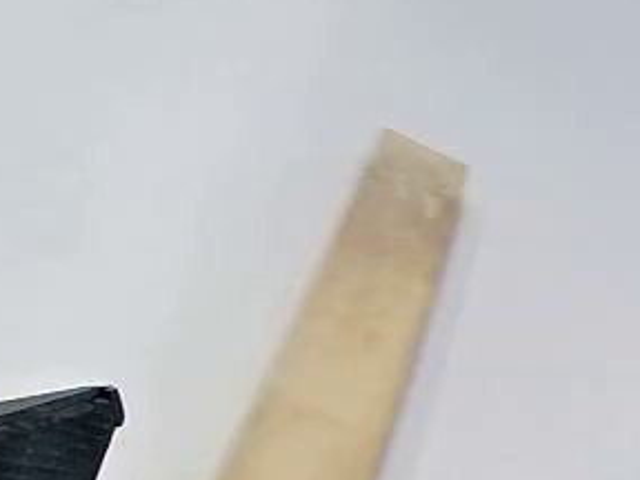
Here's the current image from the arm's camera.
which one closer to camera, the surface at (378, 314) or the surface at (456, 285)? the surface at (378, 314)
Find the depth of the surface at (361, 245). 0.147m
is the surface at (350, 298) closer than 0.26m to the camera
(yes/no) yes
